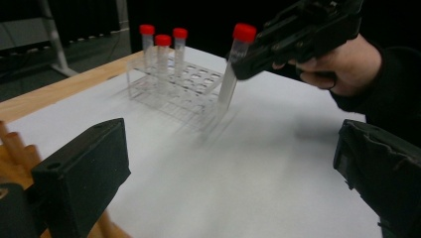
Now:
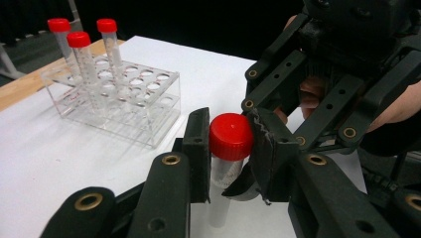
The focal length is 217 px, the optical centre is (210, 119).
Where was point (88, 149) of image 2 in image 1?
[151, 123]
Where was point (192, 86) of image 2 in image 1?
hidden
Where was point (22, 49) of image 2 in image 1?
[74, 49]
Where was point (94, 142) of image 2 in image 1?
[155, 119]
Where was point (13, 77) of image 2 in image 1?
[63, 73]
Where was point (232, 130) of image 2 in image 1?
moved
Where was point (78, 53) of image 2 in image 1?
[161, 49]
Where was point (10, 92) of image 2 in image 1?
[88, 78]
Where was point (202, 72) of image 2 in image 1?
hidden
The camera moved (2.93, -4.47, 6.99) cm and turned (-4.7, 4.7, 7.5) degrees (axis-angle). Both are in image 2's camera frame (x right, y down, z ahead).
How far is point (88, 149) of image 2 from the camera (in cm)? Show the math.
In image 1: (151, 123)
Lens distortion: small
Without the rotation = (151, 123) rotated by (4.7, -4.7, -7.5) degrees = (131, 114)
Parallax in x = 131 - 88 = 43 px
Pixels from centre = 131 - 210 = -79 px
Depth = (focal length * move right - pixels from centre * move ahead) / parallax = (217 * 2.93 - (-79) * 6.99) / 43 = (635.81 - (-552.21)) / 43 = 1188.02 / 43 = 27.6 cm
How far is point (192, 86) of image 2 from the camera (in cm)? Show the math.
In image 1: hidden, so can't triangulate
Depth by eye: about 39.6 cm
